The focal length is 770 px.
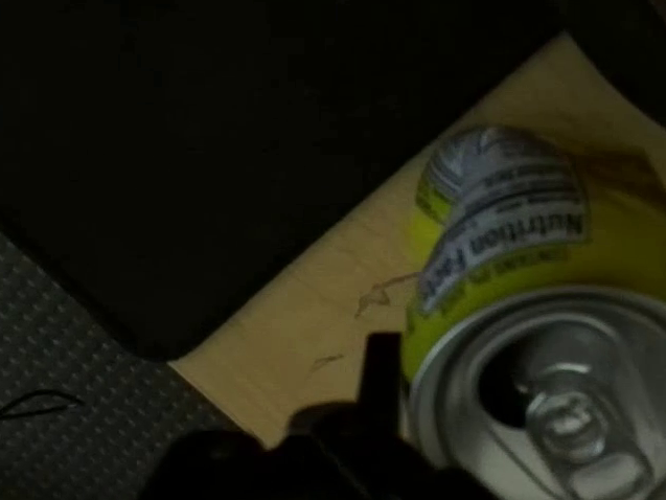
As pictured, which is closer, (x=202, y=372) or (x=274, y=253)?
(x=274, y=253)

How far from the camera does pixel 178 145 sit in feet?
0.803

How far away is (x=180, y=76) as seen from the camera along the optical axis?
23.7 cm

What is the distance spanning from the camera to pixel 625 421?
0.429ft

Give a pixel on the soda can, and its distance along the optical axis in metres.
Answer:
[575, 344], 0.131 metres

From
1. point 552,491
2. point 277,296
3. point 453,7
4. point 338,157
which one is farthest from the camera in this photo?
point 277,296

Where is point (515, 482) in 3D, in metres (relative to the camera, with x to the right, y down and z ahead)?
(0.034, 0.043, 0.137)

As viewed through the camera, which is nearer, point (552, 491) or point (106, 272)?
point (552, 491)

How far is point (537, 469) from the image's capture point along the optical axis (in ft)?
0.446

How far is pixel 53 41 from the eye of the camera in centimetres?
24.0

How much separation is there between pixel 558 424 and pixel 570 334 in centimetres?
1.7

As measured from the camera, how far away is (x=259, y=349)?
266mm

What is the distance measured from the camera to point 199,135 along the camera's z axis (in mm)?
242

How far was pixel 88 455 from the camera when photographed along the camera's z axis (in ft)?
4.127

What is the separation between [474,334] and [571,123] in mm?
114

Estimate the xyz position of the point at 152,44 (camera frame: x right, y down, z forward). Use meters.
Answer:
(-0.052, -0.059, 0.236)

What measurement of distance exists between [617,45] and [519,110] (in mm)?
59
